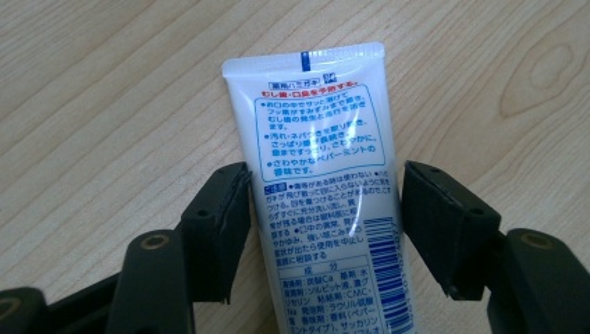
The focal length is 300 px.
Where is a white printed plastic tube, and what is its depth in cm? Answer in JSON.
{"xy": [311, 100], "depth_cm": 10.8}
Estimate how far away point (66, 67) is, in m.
0.115
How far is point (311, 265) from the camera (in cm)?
8.7
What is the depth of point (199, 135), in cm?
11.6
